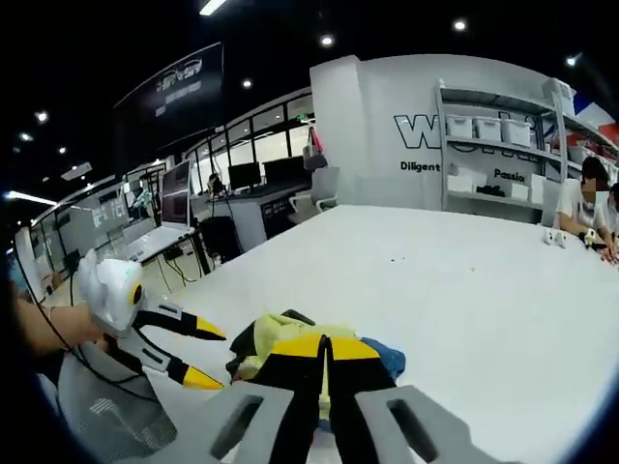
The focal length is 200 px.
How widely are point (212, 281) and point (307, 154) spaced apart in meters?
2.452

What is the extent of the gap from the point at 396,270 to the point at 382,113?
2.573m

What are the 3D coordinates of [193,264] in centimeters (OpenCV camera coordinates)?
(-189.6, 32.9, 258.6)

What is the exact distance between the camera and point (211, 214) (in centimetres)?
270.1

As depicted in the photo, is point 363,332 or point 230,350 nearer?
point 230,350

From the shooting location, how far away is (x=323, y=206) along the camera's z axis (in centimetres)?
218.9

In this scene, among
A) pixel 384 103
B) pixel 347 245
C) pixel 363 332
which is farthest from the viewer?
pixel 384 103

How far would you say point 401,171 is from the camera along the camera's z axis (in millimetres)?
2437

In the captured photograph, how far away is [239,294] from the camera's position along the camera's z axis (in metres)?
0.460

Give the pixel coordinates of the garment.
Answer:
[276,341]

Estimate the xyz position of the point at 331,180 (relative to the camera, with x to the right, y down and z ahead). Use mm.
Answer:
(109, -714, 2275)

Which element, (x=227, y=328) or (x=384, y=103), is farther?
(x=384, y=103)

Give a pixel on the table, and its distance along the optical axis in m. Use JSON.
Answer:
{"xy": [464, 280], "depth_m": 0.393}

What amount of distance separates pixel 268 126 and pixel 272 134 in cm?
23.1

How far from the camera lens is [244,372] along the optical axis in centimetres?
19.8

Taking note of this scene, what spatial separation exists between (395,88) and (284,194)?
2.088 metres

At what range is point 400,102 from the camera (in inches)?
81.48

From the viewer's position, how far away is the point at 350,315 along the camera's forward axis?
36.2 cm

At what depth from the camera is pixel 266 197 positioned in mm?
2227
